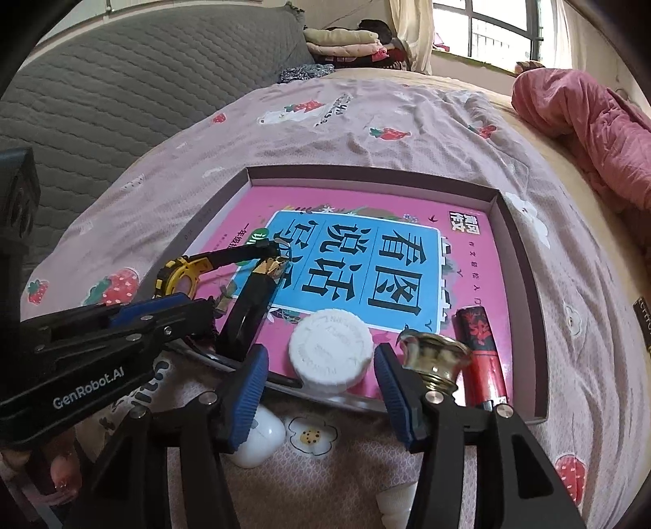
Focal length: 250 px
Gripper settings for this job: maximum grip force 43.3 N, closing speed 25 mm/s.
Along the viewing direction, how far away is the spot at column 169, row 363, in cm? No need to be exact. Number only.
17
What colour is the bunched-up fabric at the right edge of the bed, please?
Pink.
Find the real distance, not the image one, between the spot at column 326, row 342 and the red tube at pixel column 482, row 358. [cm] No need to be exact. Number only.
10
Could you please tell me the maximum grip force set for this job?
The maximum grip force is set to 43.3 N.
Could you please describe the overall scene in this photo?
A shallow tray-like box with a printed pink and blue base sits on a bed with strawberry-patterned bedding, holding several small objects. Black gripper parts with blue pads are in the foreground. A padded grey headboard, folded fabrics and a window are in the background.
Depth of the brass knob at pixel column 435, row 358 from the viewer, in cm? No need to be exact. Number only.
11
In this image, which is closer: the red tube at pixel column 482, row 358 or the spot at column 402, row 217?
red tube at pixel column 482, row 358
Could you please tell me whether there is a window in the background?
Yes, there is.
